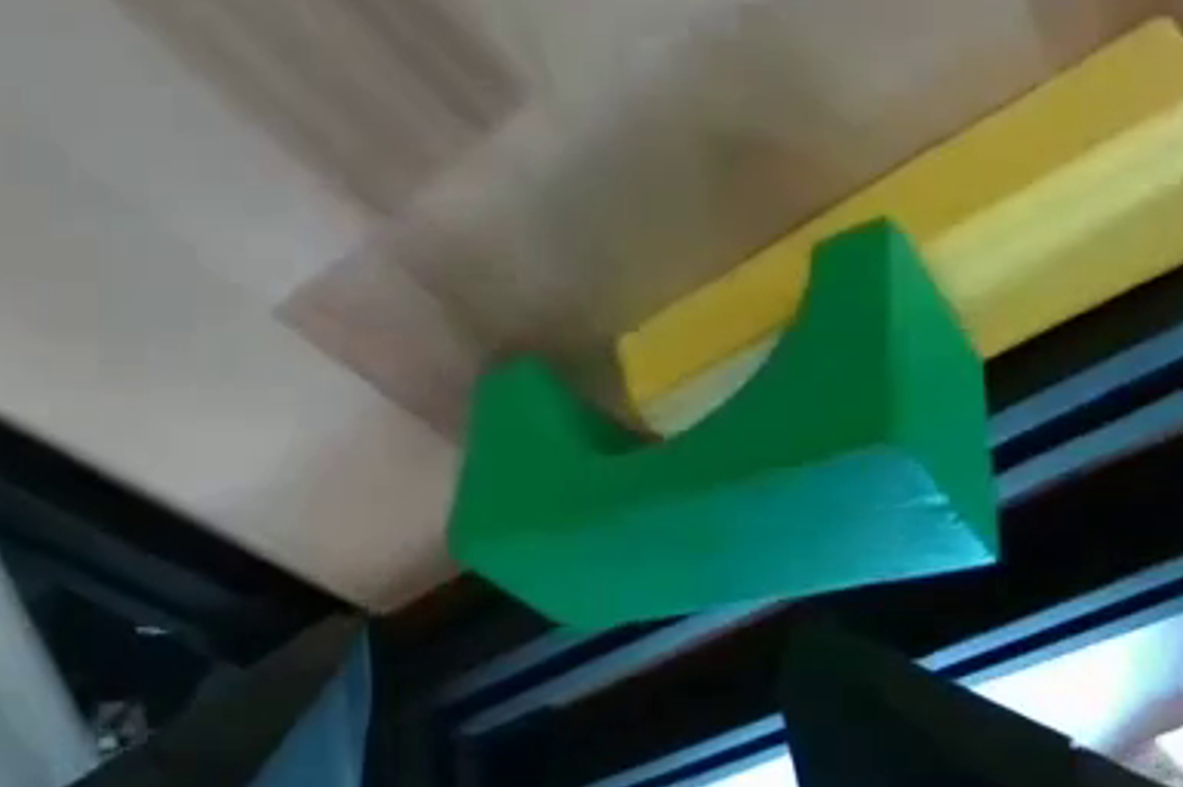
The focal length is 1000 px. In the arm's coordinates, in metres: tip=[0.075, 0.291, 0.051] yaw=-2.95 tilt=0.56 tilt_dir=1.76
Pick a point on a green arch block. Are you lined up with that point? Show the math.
Green arch block: pixel (738, 474)
Going straight down, the gripper lands at: (585, 532)
Gap right in the image ≈ 0.015 m
Gap up in the image ≈ 0.014 m
Image right, in the arm's axes = (cos(yaw), sin(yaw)) = (cos(-2.95), sin(-2.95)) = (-0.982, -0.190)
Image up, in the arm's axes = (-sin(yaw), cos(yaw)) = (0.190, -0.982)
Move = gap right × image right + gap up × image up = 0.015 × (-0.982, -0.190) + 0.014 × (0.190, -0.982) = (-0.012, -0.017) m
Goal = tip + move = (0.075, 0.291) + (-0.012, -0.017) = (0.063, 0.274) m
Length of the move = √((-0.012)² + (-0.017)²) = 0.021 m
Lined up (within 0.02 m)? 0.021 ≥ 0.02, so no
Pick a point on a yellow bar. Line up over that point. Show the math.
Yellow bar: pixel (984, 198)
Going straight down, the gripper lands at: (585, 532)
Gap right in the image ≈ 0.046 m
Gap up in the image ≈ 0.027 m
Image right, in the arm's axes = (cos(yaw), sin(yaw)) = (cos(-2.95), sin(-2.95)) = (-0.982, -0.190)
Image up, in the arm's axes = (-sin(yaw), cos(yaw)) = (0.190, -0.982)
Move = gap right × image right + gap up × image up = 0.046 × (-0.982, -0.190) + 0.027 × (0.190, -0.982) = (-0.040, -0.035) m
Goal = tip + move = (0.075, 0.291) + (-0.040, -0.035) = (0.035, 0.256) m
Length of the move = √((-0.040)² + (-0.035)²) = 0.053 m
Lined up to begin with (within 0.02 m)? 0.053 ≥ 0.02, so no
